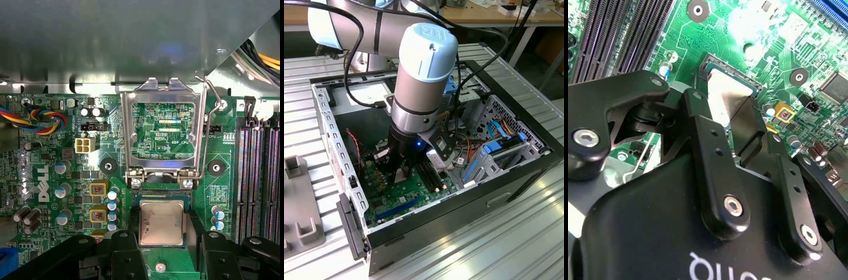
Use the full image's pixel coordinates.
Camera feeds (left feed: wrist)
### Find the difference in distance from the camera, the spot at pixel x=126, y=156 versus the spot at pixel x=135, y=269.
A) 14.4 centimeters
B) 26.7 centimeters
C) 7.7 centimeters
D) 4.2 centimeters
C

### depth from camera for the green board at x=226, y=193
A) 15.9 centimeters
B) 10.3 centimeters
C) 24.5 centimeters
A

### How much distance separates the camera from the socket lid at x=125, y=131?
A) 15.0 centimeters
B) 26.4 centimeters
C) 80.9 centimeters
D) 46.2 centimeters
A

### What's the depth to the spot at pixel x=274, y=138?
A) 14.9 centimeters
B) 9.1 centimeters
A

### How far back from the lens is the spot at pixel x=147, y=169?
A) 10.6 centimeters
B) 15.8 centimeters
B

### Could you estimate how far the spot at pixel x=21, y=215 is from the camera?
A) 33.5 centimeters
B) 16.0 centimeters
B

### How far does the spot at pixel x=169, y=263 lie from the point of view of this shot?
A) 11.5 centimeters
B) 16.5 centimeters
B

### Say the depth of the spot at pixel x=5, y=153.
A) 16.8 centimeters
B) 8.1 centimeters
A

